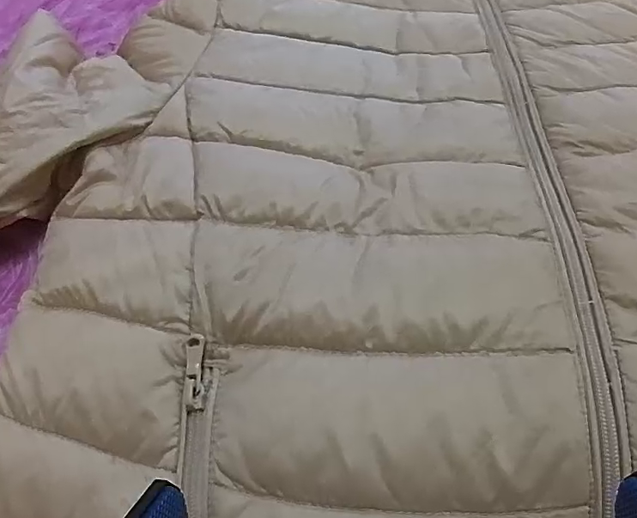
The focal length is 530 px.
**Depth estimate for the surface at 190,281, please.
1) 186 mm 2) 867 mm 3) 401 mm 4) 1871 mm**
1) 186 mm

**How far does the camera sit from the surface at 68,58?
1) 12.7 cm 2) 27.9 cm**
2) 27.9 cm

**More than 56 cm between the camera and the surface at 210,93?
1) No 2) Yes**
1) No

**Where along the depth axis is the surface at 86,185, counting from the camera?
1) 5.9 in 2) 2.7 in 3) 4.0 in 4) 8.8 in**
4) 8.8 in

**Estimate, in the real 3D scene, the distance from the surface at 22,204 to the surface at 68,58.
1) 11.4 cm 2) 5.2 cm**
1) 11.4 cm

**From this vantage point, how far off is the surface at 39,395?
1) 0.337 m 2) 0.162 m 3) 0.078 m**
2) 0.162 m

